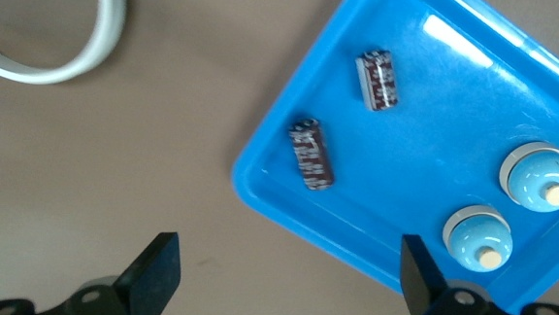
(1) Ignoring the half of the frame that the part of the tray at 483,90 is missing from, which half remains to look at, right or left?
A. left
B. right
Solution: B
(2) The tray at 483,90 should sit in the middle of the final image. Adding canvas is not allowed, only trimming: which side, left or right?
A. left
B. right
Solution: A
